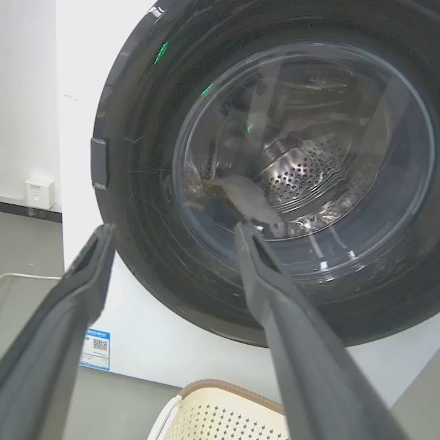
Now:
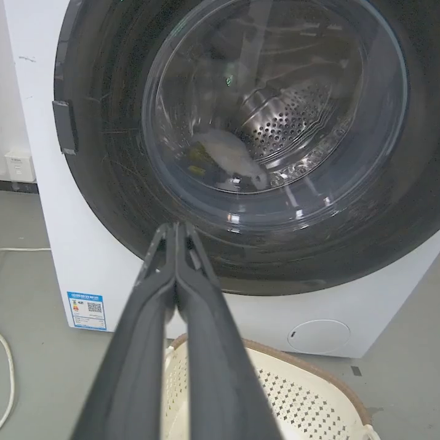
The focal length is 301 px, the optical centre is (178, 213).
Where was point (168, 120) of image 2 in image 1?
[196, 163]
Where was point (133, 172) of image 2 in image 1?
[158, 210]
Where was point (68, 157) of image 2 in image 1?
[98, 192]
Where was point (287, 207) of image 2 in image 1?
[312, 258]
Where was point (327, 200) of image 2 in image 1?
[351, 254]
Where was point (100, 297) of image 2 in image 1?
[107, 334]
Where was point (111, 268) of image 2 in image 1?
[123, 304]
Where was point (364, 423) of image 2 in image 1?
out of view
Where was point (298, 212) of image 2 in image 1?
[323, 264]
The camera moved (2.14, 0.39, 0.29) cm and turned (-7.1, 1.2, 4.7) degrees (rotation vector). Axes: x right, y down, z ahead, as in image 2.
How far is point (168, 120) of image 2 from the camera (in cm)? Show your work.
Same point in image 1: (196, 163)
Lens distortion: small
With the camera's turn undone = (196, 163) rotated by (7.1, -1.2, -4.7) degrees = (184, 123)
Disparity in x = 184 − 168 = 16 px
Pixels from centre = 184 − 178 = 6 px
Depth = (focal length × move right − pixels from centre × move ahead) / disparity = (301 × 2.14 − 6 × 0.29) / 16 = (644.14 − 1.74) / 16 = 642.4 / 16 = 40.1 cm
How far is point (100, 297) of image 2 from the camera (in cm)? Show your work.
Same point in image 1: (107, 334)
Lens distortion: small
With the camera's turn undone = (107, 334) rotated by (7.1, -1.2, -4.7) degrees = (112, 298)
Disparity in x = 112 − 100 = 12 px
Pixels from centre = 112 − 178 = -66 px
Depth = (focal length × move right − pixels from centre × move ahead) / disparity = (301 × 2.14 − (-66) × 0.29) / 12 = (644.14 − (-19.14)) / 12 = 663.28 / 12 = 55.3 cm
